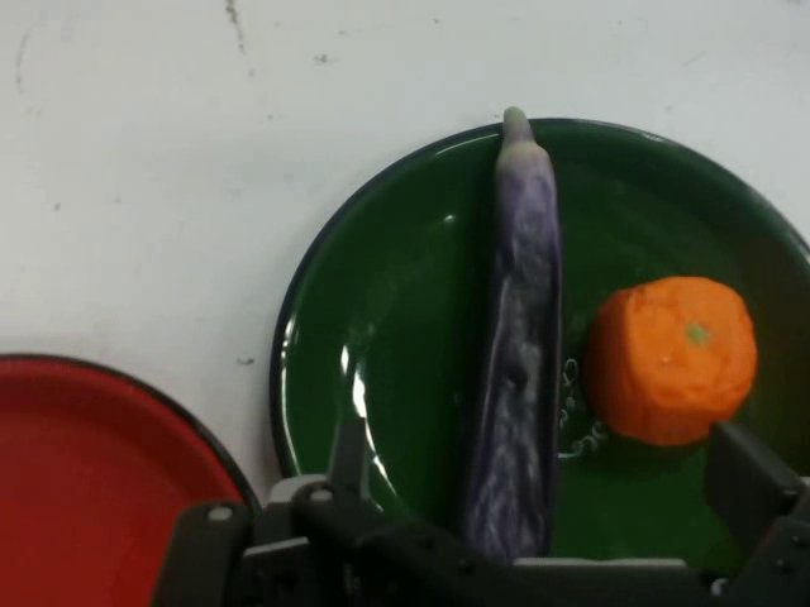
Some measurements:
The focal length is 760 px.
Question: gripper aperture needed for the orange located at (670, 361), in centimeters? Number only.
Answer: 6.3

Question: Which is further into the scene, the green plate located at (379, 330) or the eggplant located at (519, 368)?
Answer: green plate

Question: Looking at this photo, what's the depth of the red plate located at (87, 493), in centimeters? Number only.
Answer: 31.0

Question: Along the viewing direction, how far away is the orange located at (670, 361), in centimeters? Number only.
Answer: 25.8

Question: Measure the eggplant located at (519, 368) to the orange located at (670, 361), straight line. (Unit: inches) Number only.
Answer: 2.1

